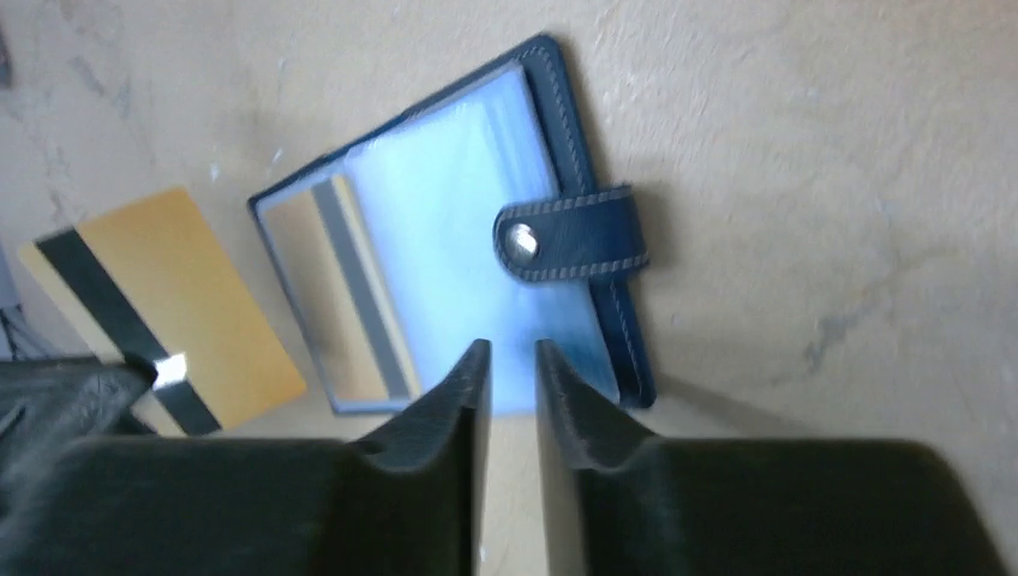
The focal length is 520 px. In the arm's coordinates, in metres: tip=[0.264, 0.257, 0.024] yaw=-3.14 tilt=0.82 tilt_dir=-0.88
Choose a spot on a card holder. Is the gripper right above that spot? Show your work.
Card holder: pixel (480, 216)
Going straight down, the gripper lands at: (532, 338)
Offset right in the picture ≈ -0.016 m
Offset up in the picture ≈ 0.036 m
Picture right, in the arm's axes = (cos(yaw), sin(yaw)) = (cos(-3.14), sin(-3.14)) = (-1.000, -0.002)
Picture up, in the arm's axes = (-sin(yaw), cos(yaw)) = (0.002, -1.000)
Move = offset right × picture right + offset up × picture up = -0.016 × (-1.000, -0.002) + 0.036 × (0.002, -1.000) = (0.016, -0.036) m
Goal = tip + move = (0.264, 0.257) + (0.016, -0.036) = (0.280, 0.221) m
Length of the move = √(0.016² + (-0.036)²) = 0.039 m
Lined up (within 0.02 m)? 0.039 ≥ 0.02, so no
